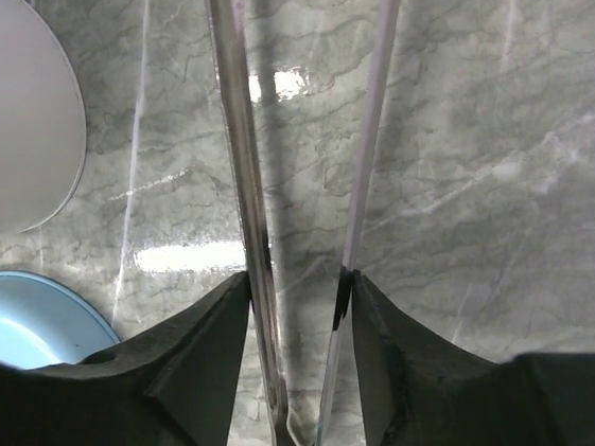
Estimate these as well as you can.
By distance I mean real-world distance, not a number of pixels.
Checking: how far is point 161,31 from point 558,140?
0.142 metres
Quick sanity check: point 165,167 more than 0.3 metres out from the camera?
no
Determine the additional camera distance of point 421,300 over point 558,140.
0.025 metres
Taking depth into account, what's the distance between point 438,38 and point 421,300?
0.092 metres
